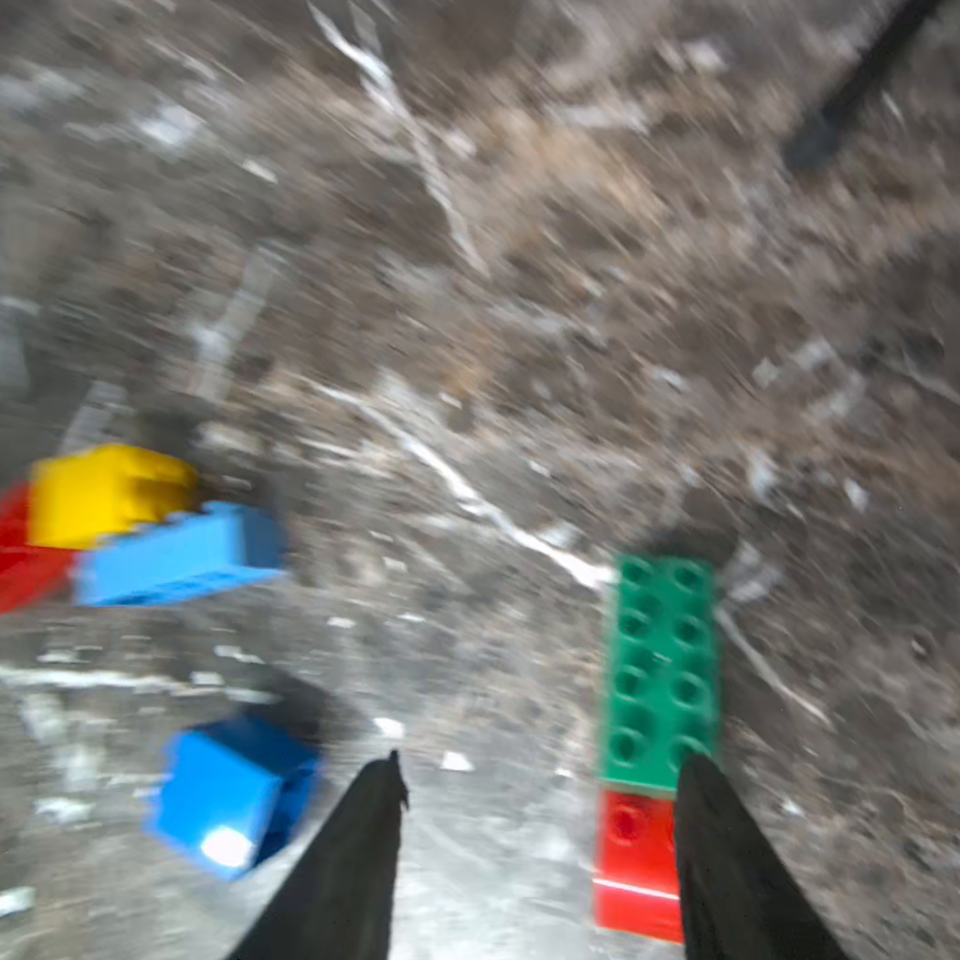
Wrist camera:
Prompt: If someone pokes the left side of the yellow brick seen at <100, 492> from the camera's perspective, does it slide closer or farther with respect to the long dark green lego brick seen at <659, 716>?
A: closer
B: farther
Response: A

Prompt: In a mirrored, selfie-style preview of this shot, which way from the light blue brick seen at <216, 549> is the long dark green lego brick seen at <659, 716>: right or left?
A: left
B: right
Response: A

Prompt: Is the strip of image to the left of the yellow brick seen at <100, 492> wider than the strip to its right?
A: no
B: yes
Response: A

